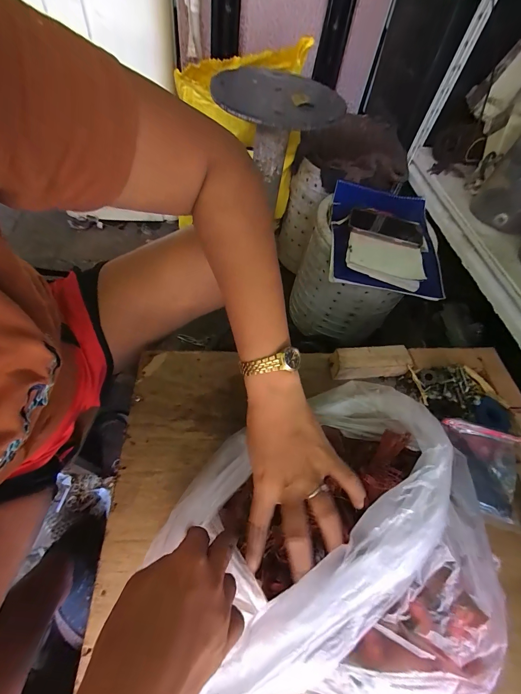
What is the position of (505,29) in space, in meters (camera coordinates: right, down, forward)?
(0.449, -0.580, 0.536)

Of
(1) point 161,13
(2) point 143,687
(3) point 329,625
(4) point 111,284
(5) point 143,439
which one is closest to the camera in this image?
(2) point 143,687

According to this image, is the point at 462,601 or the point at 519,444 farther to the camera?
the point at 519,444

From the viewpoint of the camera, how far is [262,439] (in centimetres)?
27.0

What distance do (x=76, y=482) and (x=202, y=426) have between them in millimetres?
422

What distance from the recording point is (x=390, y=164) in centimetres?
65.8

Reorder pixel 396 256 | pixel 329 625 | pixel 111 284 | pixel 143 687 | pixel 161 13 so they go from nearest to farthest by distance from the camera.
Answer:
pixel 143 687, pixel 329 625, pixel 111 284, pixel 396 256, pixel 161 13

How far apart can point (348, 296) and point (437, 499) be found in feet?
1.69

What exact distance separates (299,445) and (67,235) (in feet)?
3.91

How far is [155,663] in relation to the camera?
16.4 centimetres

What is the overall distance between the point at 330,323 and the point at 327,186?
0.34 m

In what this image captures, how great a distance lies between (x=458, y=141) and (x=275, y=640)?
0.97 m

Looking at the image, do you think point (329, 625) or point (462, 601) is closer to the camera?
point (329, 625)

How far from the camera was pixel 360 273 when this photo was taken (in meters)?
0.57

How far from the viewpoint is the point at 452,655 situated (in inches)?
8.42

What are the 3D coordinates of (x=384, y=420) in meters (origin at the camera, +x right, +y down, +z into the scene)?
(0.136, 0.080, 0.322)

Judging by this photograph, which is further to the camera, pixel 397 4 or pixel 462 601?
pixel 397 4

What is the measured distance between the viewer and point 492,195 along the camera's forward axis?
1.943ft

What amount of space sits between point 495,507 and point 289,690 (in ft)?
1.08

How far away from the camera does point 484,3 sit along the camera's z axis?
550 mm

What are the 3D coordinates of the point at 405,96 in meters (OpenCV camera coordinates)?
(0.413, -0.712, 0.834)

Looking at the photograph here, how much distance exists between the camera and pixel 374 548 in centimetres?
20.8

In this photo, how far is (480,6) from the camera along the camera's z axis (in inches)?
21.86
